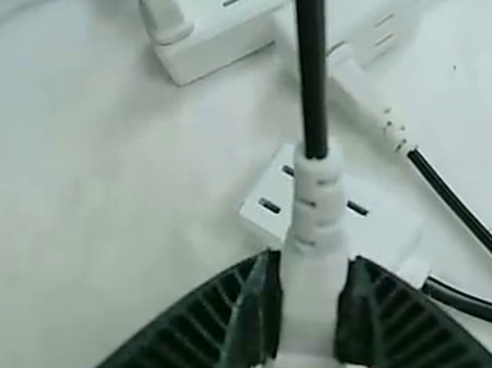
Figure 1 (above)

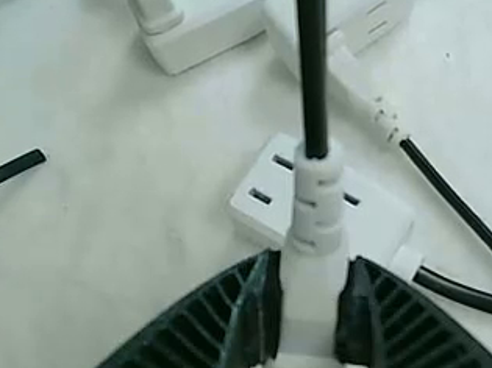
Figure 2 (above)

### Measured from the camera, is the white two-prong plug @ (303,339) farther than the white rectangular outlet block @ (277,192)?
No

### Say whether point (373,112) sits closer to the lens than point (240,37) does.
Yes

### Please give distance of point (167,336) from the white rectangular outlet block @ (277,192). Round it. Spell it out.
Nine centimetres

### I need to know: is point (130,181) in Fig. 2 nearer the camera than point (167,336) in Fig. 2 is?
No

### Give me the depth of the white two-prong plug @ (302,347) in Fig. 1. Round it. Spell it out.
Thirteen centimetres

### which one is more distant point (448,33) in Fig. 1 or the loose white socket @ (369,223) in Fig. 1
Point (448,33) in Fig. 1

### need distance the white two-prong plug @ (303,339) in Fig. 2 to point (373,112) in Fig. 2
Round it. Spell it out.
Ten centimetres

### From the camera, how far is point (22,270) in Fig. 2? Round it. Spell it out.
Twenty-four centimetres

